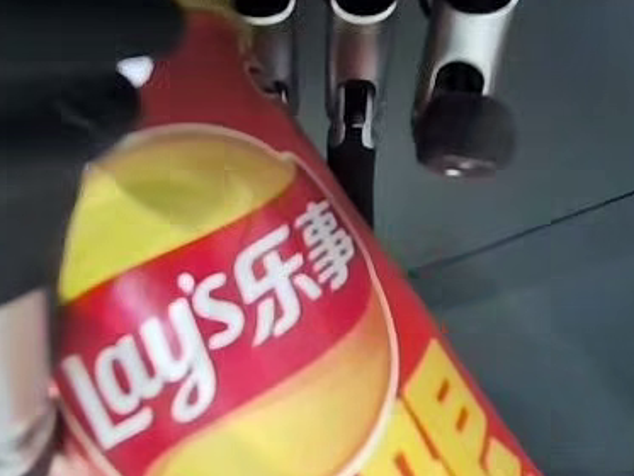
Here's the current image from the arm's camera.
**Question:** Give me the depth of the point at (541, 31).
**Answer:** 266 mm.

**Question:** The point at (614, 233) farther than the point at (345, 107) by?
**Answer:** 177 mm.

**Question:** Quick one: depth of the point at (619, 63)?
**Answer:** 263 mm.

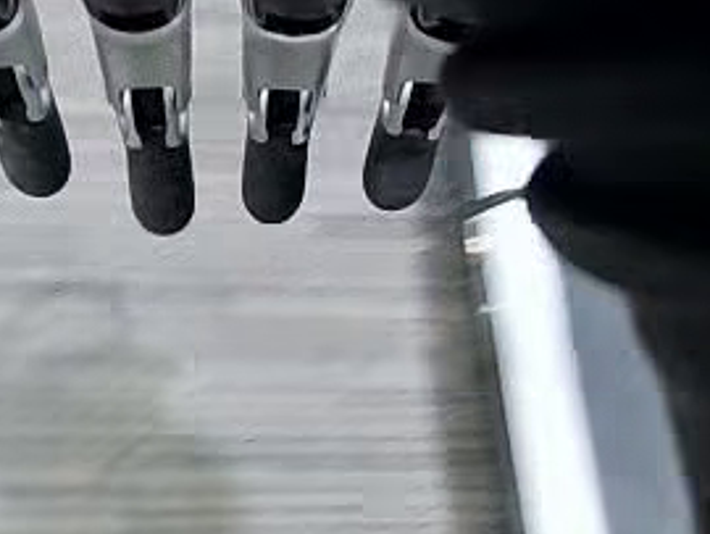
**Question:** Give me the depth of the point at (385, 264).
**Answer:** 675 mm.

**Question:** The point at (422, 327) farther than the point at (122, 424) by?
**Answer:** 95 mm.

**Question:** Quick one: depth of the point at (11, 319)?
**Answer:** 572 mm.

